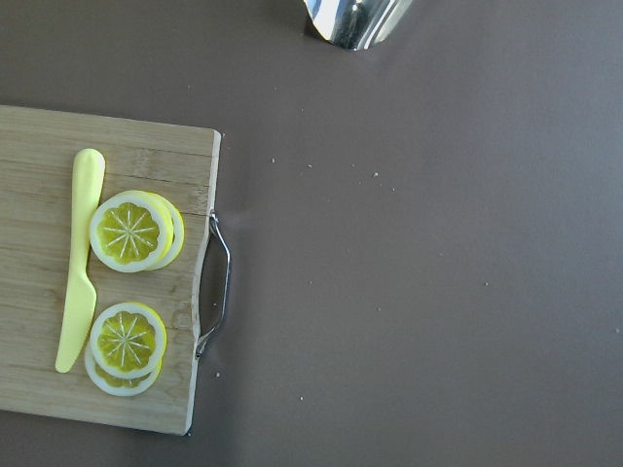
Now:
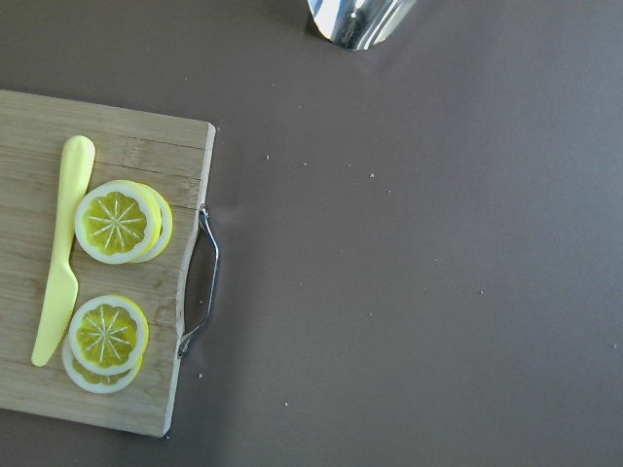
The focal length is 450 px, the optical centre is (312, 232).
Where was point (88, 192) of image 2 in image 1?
[100, 203]
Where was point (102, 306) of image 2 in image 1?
[121, 313]
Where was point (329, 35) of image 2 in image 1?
[328, 36]
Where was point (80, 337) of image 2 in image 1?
[101, 343]
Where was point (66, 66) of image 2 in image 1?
[71, 79]
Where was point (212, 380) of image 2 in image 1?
[230, 379]
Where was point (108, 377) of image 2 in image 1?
[130, 381]
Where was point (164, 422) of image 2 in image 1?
[185, 421]
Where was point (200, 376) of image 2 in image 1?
[217, 375]
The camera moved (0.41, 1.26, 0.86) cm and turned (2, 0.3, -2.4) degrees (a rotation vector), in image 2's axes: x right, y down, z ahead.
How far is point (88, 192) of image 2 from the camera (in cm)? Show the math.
Same point in image 1: (100, 203)
Lens distortion: small
Corrected for the turn = (100, 203) rotated by (-2, -0.3, 2.4) degrees = (99, 210)
Disparity in y = 210 - 192 = 18 px
Pixels from centre = 210 - 232 = -22 px
Depth = (focal length * move down - pixels from centre * move ahead) / disparity = (450 * 1.26 - (-22) * 0.86) / 18 = (567 - (-18.92)) / 18 = 585.92 / 18 = 32.6 cm
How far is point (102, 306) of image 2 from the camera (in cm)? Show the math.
Same point in image 1: (121, 313)
Lens distortion: small
Corrected for the turn = (121, 313) rotated by (-2, -0.3, 2.4) degrees = (113, 321)
Disparity in y = 321 - 306 = 15 px
Pixels from centre = 321 - 232 = 89 px
Depth = (focal length * move down - pixels from centre * move ahead) / disparity = (450 * 1.26 - 89 * 0.86) / 15 = (567 - 76.54) / 15 = 490.46 / 15 = 32.7 cm
